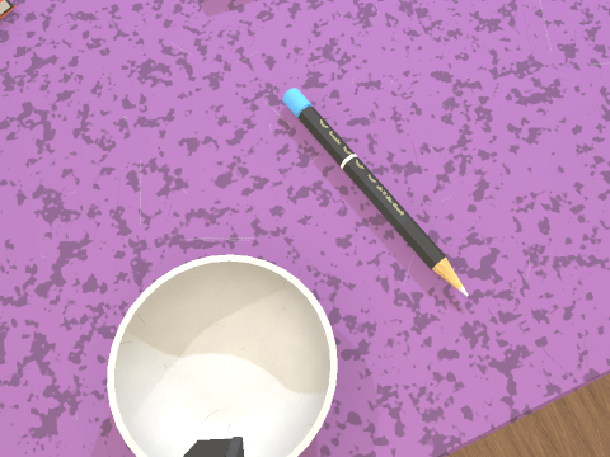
**Question:** The bowl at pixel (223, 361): still ahead of the fingertips after they advance 3 in in the direction they face? (yes/no)
**Answer:** Yes.

**Question:** how much do i slide the jaws over and up or down so they're lined up on the pencil
I need it in inches.
**Answer:** 0.4 to the left, then 0.4 up

**Question:** Along the gripper's pointing direction, would the pencil lie beyond a 6 in advance? (yes/no)
**Answer:** Yes.

**Question:** Would the tool's pointing direction hit within 2 in of the spot at pixel (202, 250)? (yes/no)
**Answer:** No.

**Question:** Ignoring left-right and up-down, how far ahead of the fingers along the approach axis is the spot at pixel (202, 250) (inches)? Number only.
**Answer:** 8.1

**Question:** Would you say the bowl is left or right of the gripper?
**Answer:** left

**Question:** fingertips—the spot at pixel (381, 173) distance (inches)? Number only.
**Answer:** 8.8

